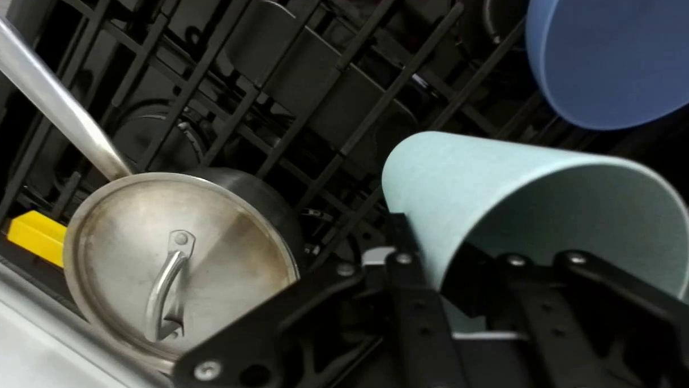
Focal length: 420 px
whether the spot at x=286, y=12 is farther from the viewer than the spot at x=189, y=366
Answer: Yes
What distance is the spot at x=289, y=126 from the camera at?
Answer: 410 mm
quick q: the spot at x=602, y=59 under 250 mm from the cam?
Answer: No
How far away from the viewer does the spot at x=33, y=365 sit?
Answer: 500 mm
